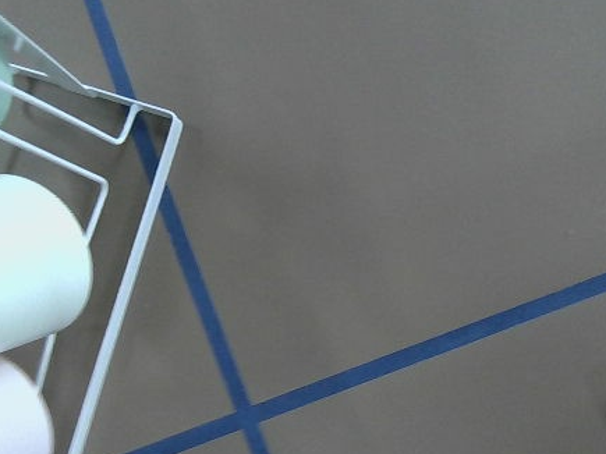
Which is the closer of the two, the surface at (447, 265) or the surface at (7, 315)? the surface at (7, 315)
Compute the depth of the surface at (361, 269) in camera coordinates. 36.4 centimetres
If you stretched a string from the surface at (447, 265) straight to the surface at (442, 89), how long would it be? 10.1 centimetres
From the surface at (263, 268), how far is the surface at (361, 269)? 5.5 centimetres
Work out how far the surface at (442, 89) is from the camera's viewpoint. 37.3 centimetres
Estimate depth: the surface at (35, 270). 26.1 centimetres
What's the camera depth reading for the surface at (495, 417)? 34.6 centimetres
